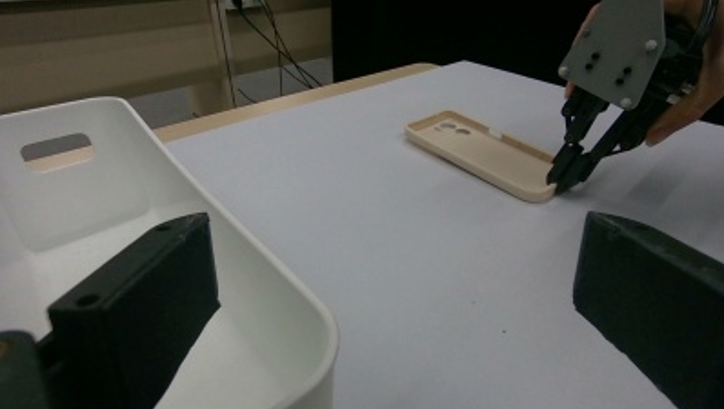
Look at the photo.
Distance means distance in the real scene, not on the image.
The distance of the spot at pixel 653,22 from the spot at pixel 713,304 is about 25.3 cm.
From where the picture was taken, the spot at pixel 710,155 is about 42.0 cm away.
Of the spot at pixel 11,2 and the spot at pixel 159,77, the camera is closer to the spot at pixel 11,2.
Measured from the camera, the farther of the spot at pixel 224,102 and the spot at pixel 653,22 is the spot at pixel 224,102.
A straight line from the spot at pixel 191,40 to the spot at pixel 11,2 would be 50.9 cm long.
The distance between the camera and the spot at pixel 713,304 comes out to 5.9 cm.
